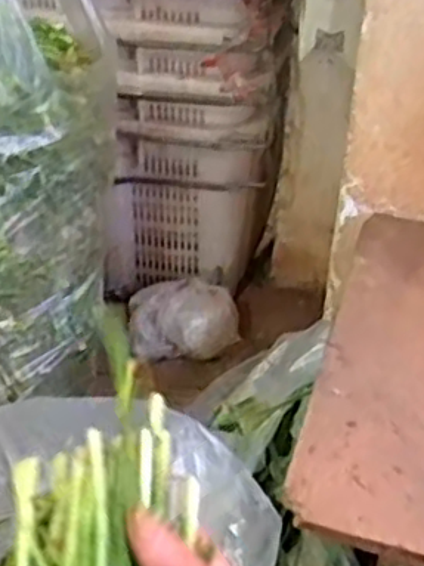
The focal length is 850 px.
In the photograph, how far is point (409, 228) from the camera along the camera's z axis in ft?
3.232

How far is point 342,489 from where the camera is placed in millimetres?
665

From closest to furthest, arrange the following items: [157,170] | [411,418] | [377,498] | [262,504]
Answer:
[377,498]
[411,418]
[262,504]
[157,170]

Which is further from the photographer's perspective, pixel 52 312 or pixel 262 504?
pixel 52 312

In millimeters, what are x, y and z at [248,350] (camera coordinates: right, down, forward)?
(61, 109, 1401)

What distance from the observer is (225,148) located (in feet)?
4.257

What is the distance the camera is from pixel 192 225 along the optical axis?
4.678 feet

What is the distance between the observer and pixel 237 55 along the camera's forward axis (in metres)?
1.209

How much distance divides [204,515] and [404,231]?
0.395 meters

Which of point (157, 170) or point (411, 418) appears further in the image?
point (157, 170)

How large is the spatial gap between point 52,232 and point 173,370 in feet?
1.437

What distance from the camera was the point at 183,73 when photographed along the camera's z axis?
1235 mm

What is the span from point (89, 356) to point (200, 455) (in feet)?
1.480

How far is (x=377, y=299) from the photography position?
850 millimetres

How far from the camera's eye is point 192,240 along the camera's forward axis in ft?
4.732

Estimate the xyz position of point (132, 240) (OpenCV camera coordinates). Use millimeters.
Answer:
(-137, -75, 1479)

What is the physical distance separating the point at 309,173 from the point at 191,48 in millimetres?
337

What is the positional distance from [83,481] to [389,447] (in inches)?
15.47

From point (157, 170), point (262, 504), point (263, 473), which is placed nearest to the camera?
point (262, 504)

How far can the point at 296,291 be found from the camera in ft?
5.201

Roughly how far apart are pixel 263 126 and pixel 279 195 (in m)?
0.289

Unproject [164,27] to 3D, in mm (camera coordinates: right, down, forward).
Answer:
(-68, -368, 1205)
